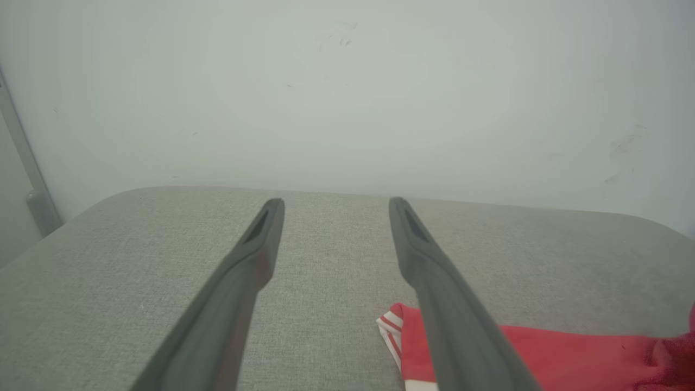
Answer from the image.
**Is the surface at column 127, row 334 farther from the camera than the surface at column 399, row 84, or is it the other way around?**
Looks like the surface at column 399, row 84.

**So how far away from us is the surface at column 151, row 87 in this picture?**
0.551 meters.

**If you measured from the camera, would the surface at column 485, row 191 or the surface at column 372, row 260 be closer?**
That's the surface at column 372, row 260.

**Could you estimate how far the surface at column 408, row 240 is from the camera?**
Maybe 0.084 meters.

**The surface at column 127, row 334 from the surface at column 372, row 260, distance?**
Roughly 0.244 meters in a straight line.

